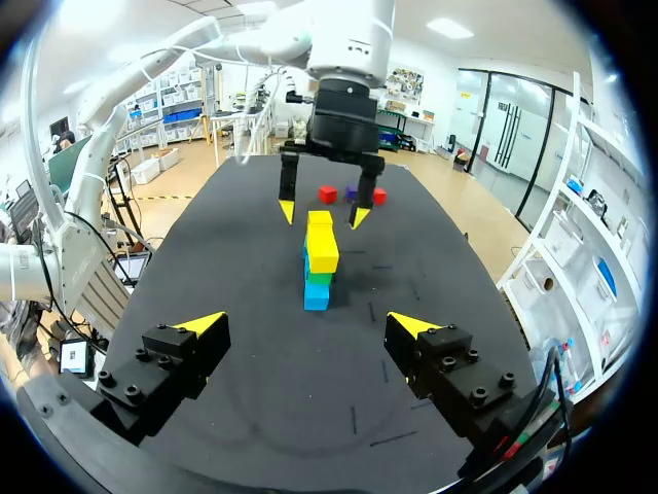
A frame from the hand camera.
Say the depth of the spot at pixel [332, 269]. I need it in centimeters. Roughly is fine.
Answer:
It's roughly 25 centimeters from the lens.
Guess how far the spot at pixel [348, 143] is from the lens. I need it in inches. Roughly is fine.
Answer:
Around 8 inches.
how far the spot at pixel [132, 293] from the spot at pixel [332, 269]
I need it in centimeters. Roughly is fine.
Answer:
I'd say 33 centimeters.
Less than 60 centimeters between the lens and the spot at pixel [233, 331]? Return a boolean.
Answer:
True
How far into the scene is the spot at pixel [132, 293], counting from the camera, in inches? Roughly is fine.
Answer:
10 inches, roughly.
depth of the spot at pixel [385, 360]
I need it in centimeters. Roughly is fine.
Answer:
Estimated at 23 centimeters.
